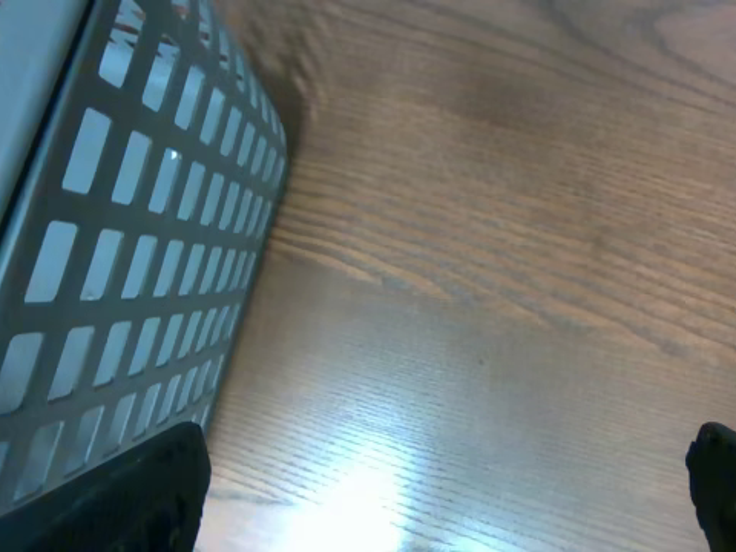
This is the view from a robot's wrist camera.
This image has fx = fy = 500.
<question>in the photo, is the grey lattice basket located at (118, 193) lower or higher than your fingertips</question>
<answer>Higher.</answer>
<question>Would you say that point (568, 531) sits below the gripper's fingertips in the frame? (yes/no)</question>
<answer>Yes.</answer>
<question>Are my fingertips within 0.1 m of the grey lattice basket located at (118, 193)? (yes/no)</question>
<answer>No.</answer>
